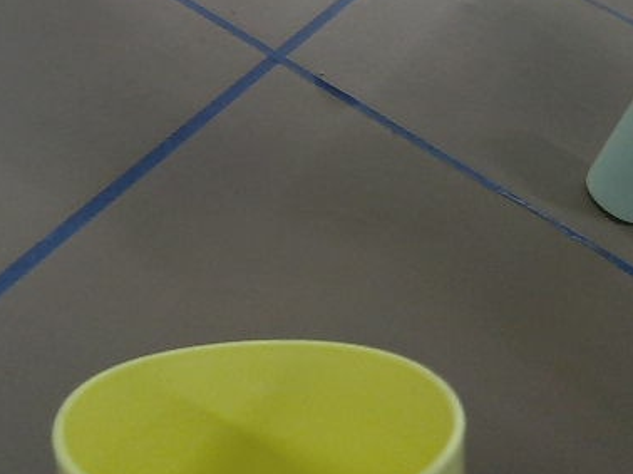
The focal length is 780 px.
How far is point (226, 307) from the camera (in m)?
0.447
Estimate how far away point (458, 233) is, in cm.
54.6
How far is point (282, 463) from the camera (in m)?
0.156
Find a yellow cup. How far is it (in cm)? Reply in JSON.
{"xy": [252, 453], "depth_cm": 15.7}
